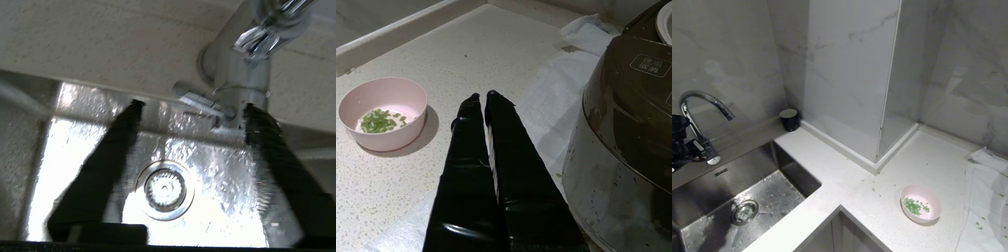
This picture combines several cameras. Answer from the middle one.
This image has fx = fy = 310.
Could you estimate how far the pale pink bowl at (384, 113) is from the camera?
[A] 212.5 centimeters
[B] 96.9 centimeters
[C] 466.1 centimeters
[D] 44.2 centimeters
D
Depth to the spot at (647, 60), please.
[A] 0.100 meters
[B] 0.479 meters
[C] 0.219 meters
C
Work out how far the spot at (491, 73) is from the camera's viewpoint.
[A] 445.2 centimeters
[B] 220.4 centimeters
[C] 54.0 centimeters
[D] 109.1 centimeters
C
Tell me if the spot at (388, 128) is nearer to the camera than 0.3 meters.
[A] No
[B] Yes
A
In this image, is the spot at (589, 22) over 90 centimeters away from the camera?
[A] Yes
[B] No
B
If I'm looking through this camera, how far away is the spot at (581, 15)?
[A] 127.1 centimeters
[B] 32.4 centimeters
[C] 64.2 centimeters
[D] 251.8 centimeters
C
